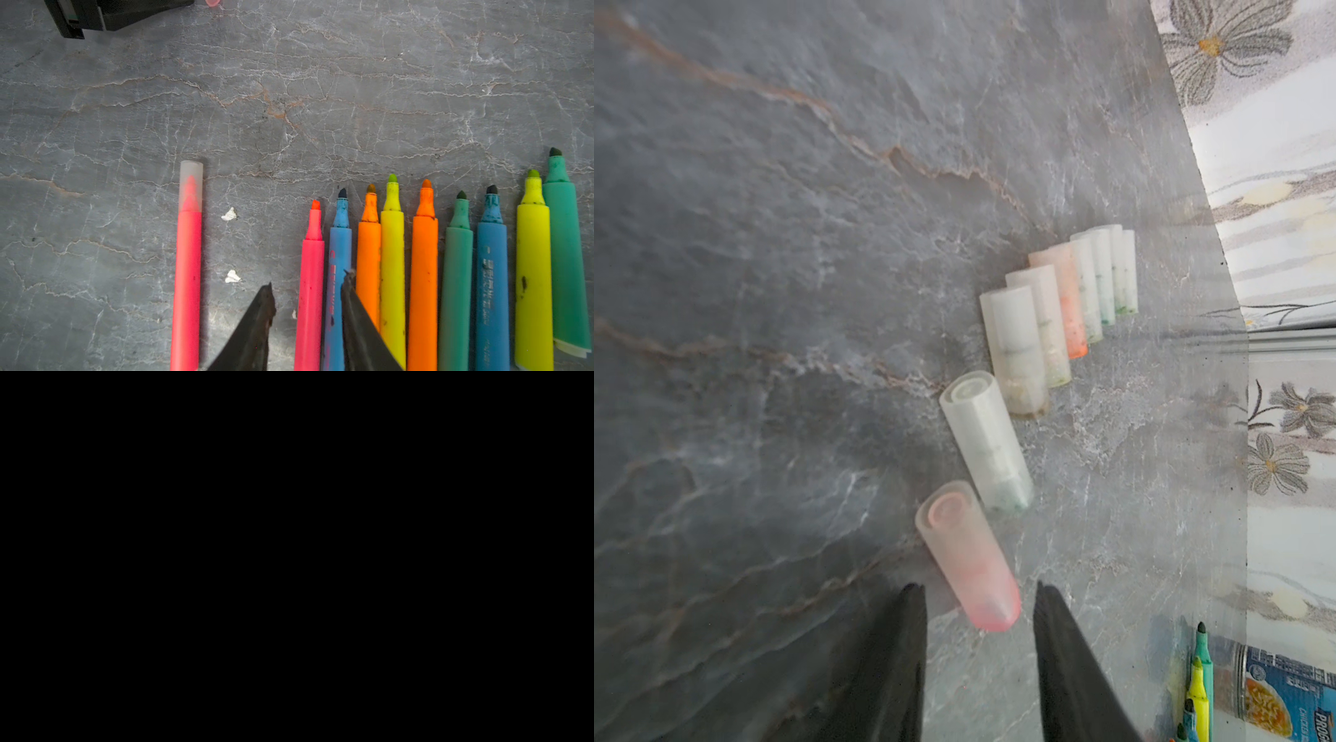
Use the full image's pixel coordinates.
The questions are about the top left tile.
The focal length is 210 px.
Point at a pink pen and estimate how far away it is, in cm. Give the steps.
Position in the image: (310, 257)
Edge pixels: (300, 285), (323, 286)
Apparent size = sqrt((323 - 300)^2 + (286 - 285)^2) = 23 px
Physical size ≈ 1.5 cm
Distance = focal length * physical size / apparent size = 210 * 1.5 / 23 = 13.7 cm
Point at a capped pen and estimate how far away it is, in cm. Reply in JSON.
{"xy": [187, 272], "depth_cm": 13.9}
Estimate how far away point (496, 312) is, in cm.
12.6
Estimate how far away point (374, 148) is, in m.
0.17
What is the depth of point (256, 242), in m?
0.15
